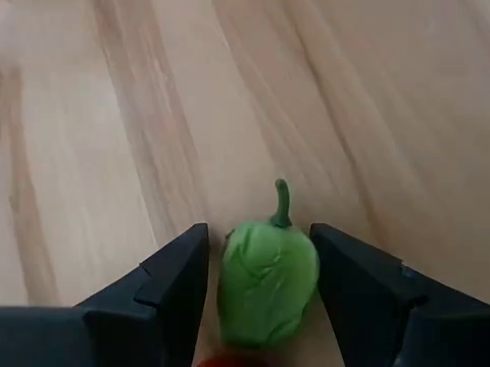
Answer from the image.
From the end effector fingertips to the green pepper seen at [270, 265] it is 25 millimetres.
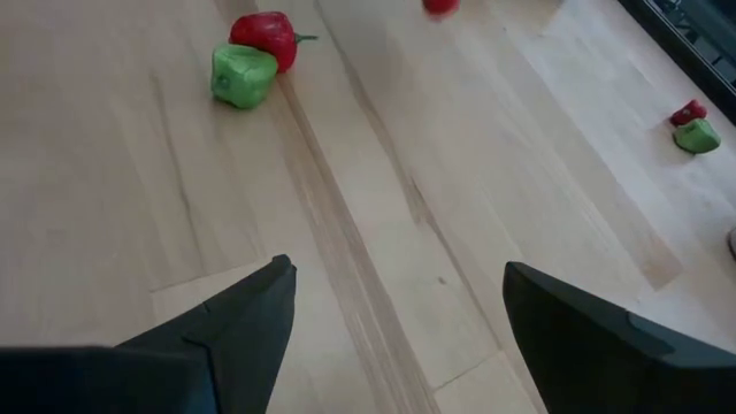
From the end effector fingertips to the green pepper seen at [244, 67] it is 137 millimetres.
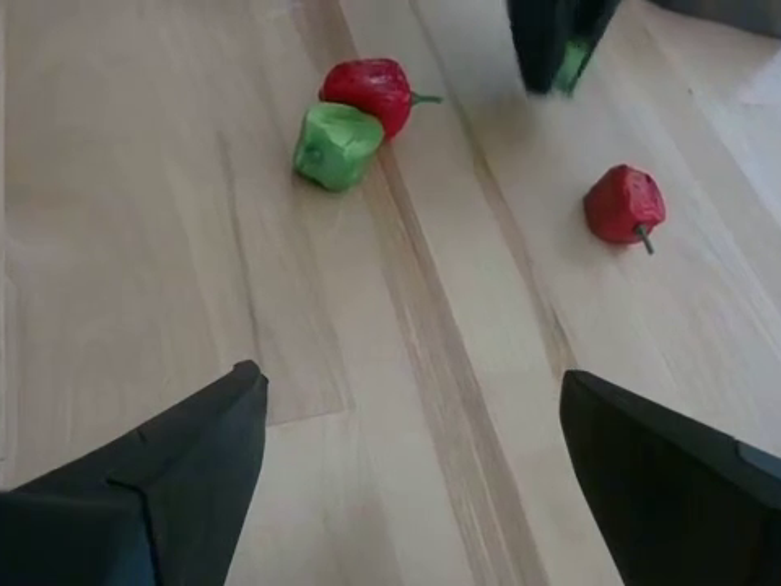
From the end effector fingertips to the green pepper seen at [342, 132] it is 114 millimetres.
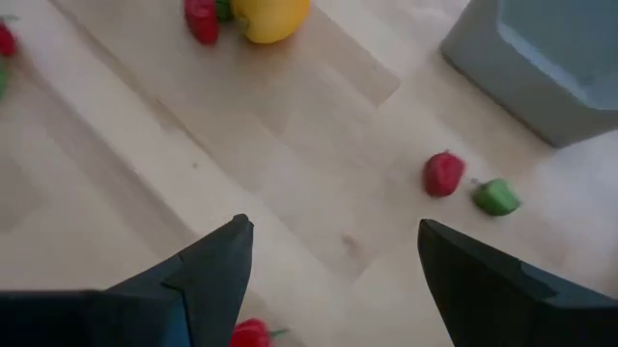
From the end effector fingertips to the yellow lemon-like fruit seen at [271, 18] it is 202 millimetres.
